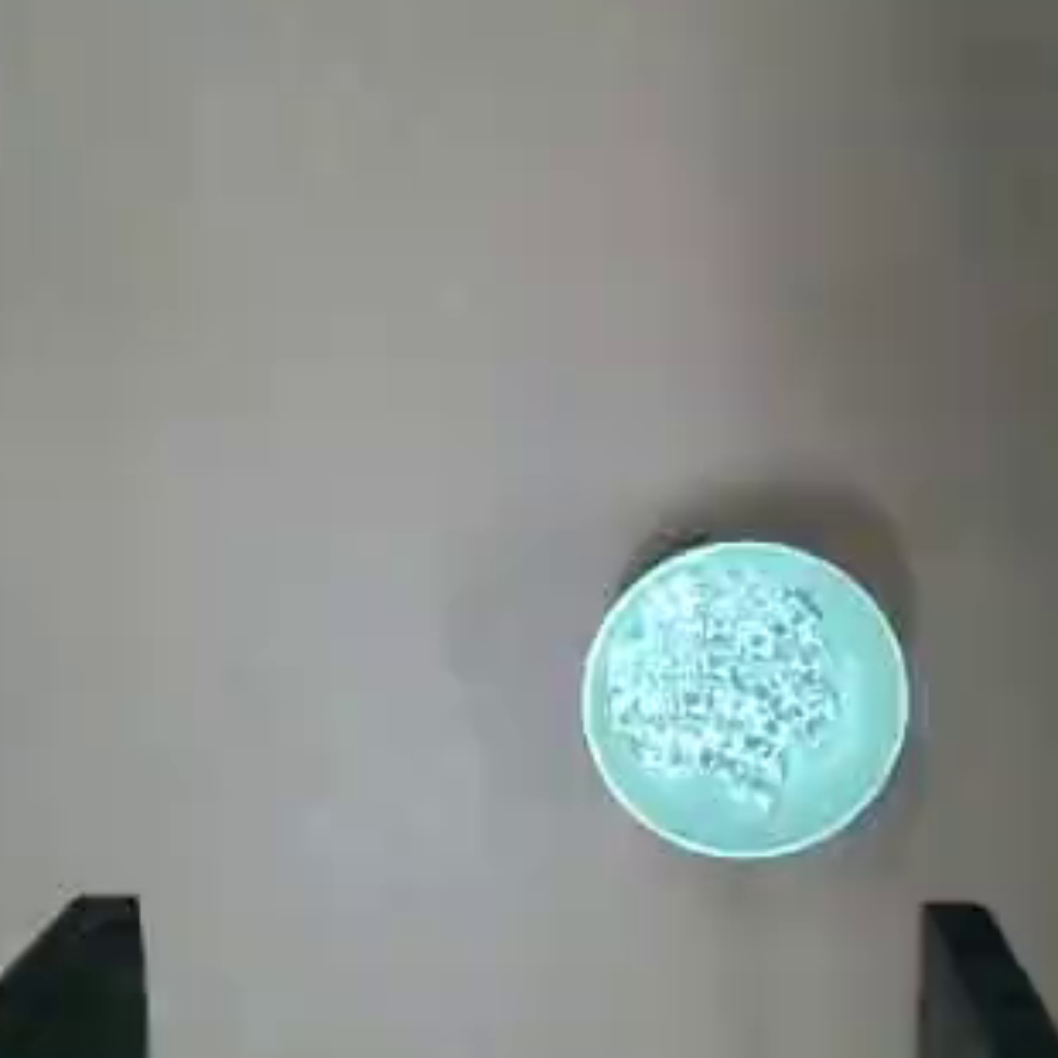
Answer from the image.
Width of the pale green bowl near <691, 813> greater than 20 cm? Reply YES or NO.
NO.
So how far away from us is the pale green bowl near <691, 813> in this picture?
57.5 cm.
